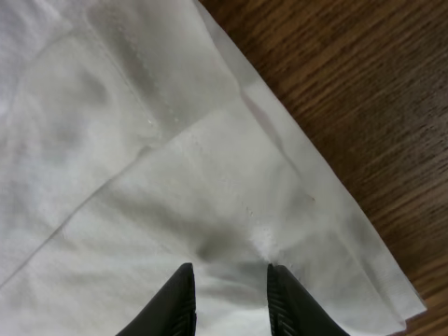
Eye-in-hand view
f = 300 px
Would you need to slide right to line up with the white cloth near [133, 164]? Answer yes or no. no
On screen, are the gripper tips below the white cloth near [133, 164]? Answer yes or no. yes
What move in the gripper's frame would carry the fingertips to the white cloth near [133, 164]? left 3.3 cm, up 3.2 cm, forward 1.6 cm
